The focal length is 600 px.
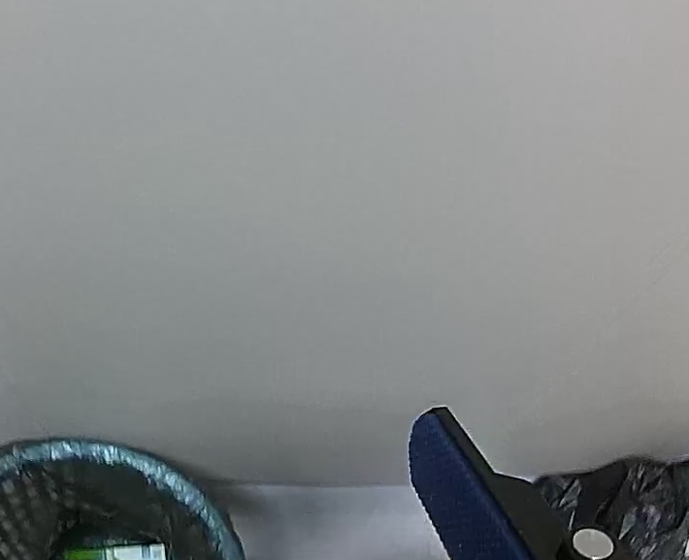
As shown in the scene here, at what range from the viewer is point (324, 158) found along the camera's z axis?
20.0 centimetres

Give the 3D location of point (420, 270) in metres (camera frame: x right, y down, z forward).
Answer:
(0.034, -0.004, 0.265)

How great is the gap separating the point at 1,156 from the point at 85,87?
0.165 ft

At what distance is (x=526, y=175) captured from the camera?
21.4cm

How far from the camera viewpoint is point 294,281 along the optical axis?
10.53 inches

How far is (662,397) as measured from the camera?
0.460 meters

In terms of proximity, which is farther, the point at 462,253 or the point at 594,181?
the point at 462,253

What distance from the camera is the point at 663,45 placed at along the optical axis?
6.40 inches

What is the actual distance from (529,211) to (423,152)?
59 millimetres

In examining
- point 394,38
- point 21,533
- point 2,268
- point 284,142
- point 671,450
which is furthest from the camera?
point 671,450

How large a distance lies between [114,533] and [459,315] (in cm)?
48.0

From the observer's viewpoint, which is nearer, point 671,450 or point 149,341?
point 149,341

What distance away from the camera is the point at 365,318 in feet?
0.984

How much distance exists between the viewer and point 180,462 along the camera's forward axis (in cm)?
52.7

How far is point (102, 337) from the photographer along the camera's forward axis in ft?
1.009

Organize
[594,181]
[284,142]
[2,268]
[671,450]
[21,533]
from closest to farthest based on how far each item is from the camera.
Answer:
[284,142], [594,181], [2,268], [21,533], [671,450]

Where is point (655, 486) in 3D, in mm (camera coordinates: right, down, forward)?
(382, 238, 613)

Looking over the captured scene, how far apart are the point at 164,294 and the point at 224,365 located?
8.3cm

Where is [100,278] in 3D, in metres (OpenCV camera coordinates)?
(-0.110, -0.001, 0.256)

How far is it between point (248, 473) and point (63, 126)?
1.483 feet

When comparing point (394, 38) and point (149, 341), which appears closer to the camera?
point (394, 38)

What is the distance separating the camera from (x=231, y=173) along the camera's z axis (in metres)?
0.204

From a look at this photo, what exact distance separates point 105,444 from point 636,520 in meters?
0.568
